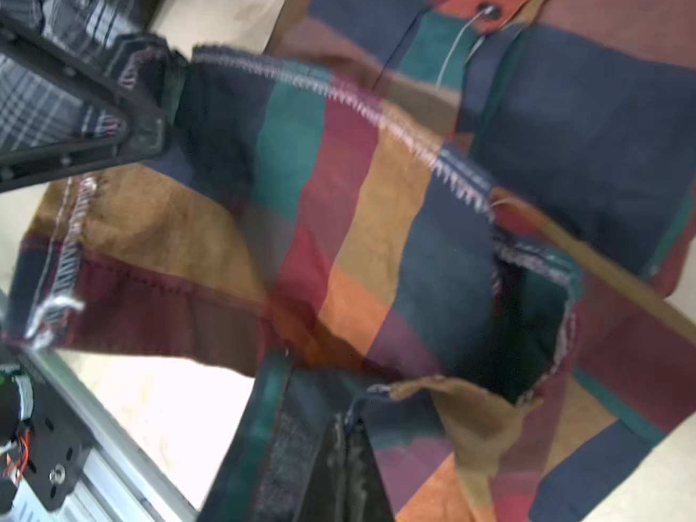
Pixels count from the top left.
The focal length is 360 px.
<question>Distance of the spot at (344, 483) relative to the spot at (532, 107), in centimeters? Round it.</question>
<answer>17</answer>
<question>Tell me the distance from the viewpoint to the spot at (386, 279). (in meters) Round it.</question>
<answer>0.17</answer>
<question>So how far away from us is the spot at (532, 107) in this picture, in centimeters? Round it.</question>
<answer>17</answer>
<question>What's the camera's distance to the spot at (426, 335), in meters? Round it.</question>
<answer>0.16</answer>
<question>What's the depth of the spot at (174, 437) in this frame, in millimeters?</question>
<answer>277</answer>
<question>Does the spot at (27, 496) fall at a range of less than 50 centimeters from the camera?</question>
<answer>yes</answer>
